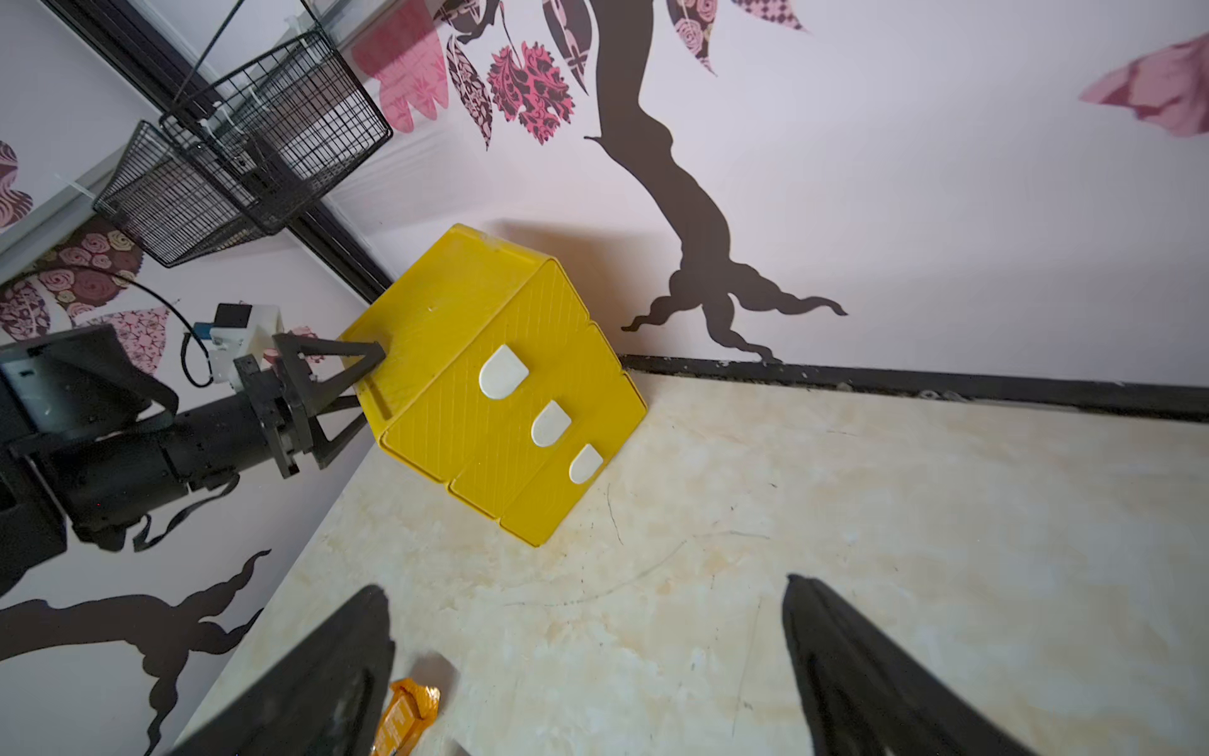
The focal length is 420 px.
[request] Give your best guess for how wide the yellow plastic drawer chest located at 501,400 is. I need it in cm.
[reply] about 18.3 centimeters
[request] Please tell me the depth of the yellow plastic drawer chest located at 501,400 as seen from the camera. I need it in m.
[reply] about 0.351 meters
